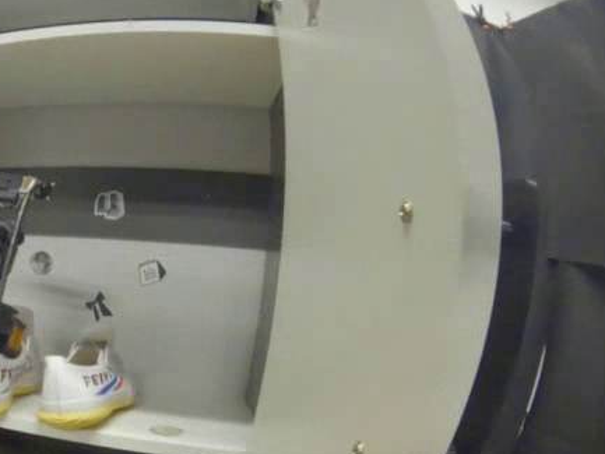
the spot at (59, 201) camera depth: 60.0 cm
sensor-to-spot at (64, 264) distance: 59.7 cm
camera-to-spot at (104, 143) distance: 61.9 cm
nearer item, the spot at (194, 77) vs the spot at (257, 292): the spot at (194, 77)
